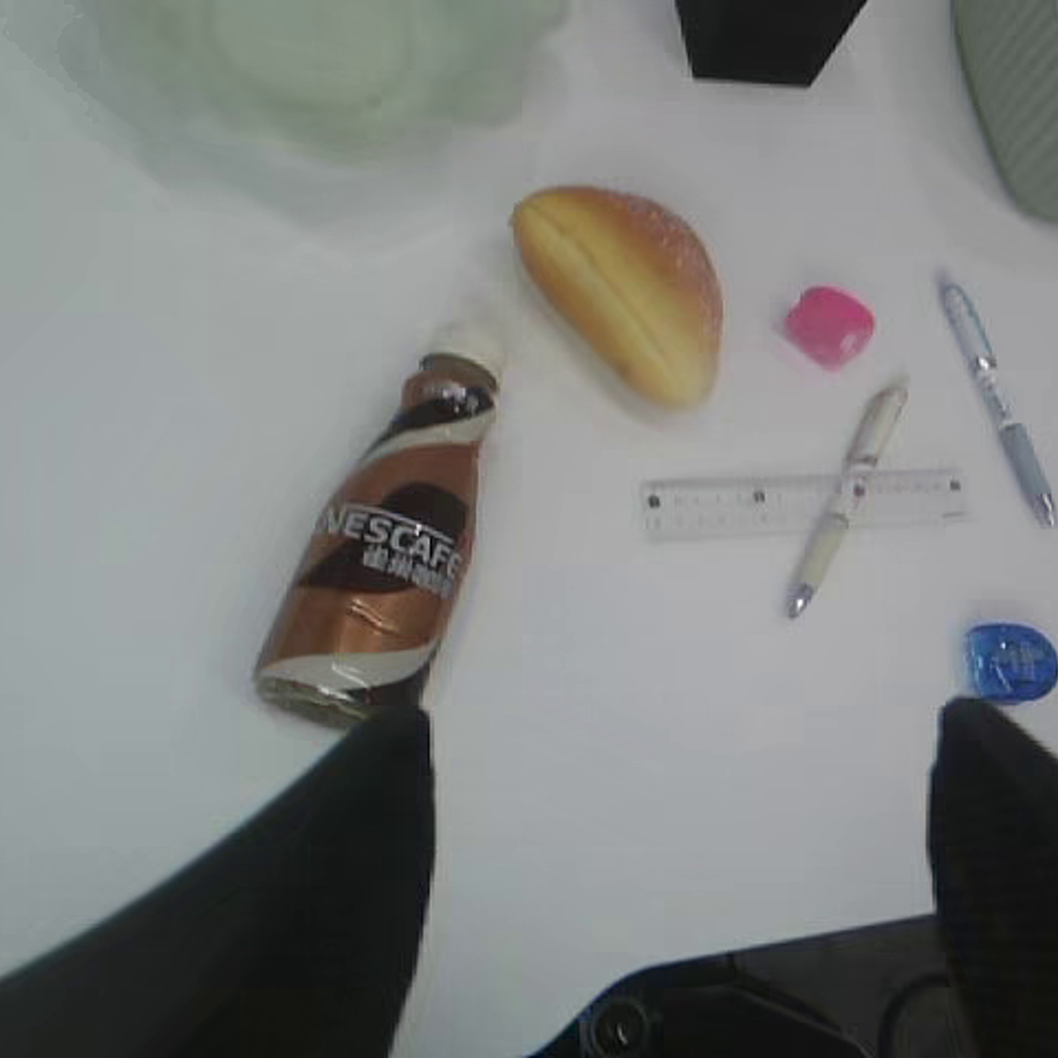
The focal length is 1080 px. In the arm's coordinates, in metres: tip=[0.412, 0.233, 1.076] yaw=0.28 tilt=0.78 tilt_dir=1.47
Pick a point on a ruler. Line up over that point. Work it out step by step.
Ruler: pixel (691, 508)
Spot straight below the gripper: (373, 851)
Gap right in the image ~ 0.125 m
Gap up in the image ~ 0.148 m
Image right, in the arm's axes = (cos(yaw), sin(yaw)) = (cos(0.28), sin(0.28)) = (0.961, 0.276)
Image up, in the arm's axes = (-sin(yaw), cos(yaw)) = (-0.276, 0.961)
Move = gap right * image right + gap up * image up = 0.125 * (0.961, 0.276) + 0.148 * (-0.276, 0.961) = (0.079, 0.177) m
Goal = tip + move = (0.412, 0.233) + (0.079, 0.177) = (0.491, 0.410) m
Length of the move = sqrt(0.079**2 + 0.177**2) = 0.194 m
Lined up already (within 0.02 m)? 0.194 >= 0.02, so no
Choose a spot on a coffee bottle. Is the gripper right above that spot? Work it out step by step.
Coffee bottle: pixel (358, 633)
Spot straight below the gripper: (373, 851)
Gap right in the image ~ -0.018 m
Gap up in the image ~ 0.069 m
Image right, in the arm's axes = (cos(yaw), sin(yaw)) = (cos(0.28), sin(0.28)) = (0.961, 0.276)
Image up, in the arm's axes = (-sin(yaw), cos(yaw)) = (-0.276, 0.961)
Move = gap right * image right + gap up * image up = -0.018 * (0.961, 0.276) + 0.069 * (-0.276, 0.961) = (-0.036, 0.061) m
Goal = tip + move = (0.412, 0.233) + (-0.036, 0.061) = (0.376, 0.294) m
Length of the move = sqrt((-0.036)**2 + 0.061**2) = 0.071 m
Lined up (within 0.02 m)? 0.071 >= 0.02, so no
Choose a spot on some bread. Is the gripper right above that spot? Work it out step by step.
Bread: pixel (611, 258)
Spot straight below the gripper: (373, 851)
Gap right in the image ~ 0.069 m
Gap up in the image ~ 0.235 m
Image right, in the arm's axes = (cos(yaw), sin(yaw)) = (cos(0.28), sin(0.28)) = (0.961, 0.276)
Image up, in the arm's axes = (-sin(yaw), cos(yaw)) = (-0.276, 0.961)
Move = gap right * image right + gap up * image up = 0.069 * (0.961, 0.276) + 0.235 * (-0.276, 0.961) = (0.001, 0.245) m
Goal = tip + move = (0.412, 0.233) + (0.001, 0.245) = (0.413, 0.478) m
Length of the move = sqrt(0.001**2 + 0.245**2) = 0.245 m
Lined up (within 0.02 m)? 0.245 >= 0.02, so no
